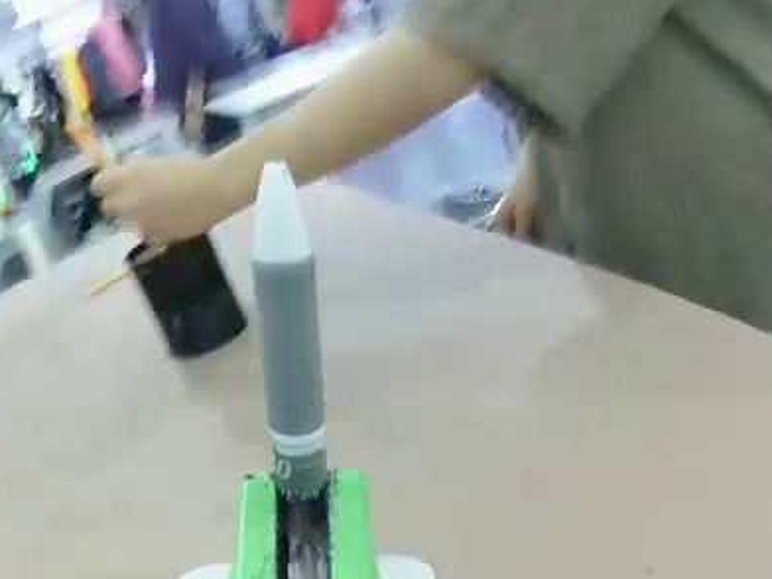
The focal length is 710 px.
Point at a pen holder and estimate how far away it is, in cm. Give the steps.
Location: (184, 282)
Edge pixels: (166, 248), (216, 347)
Size in the image = sqrt((216 - 166)**2 + (347 - 248)**2) = 111 px
True size ~ 9.7 cm
Distance from the camera = focal length * true size / size in the image = 710 * 9.7 / 111 = 62.0 cm
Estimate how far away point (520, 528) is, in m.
0.321
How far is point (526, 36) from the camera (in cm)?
40.6
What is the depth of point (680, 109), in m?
0.447
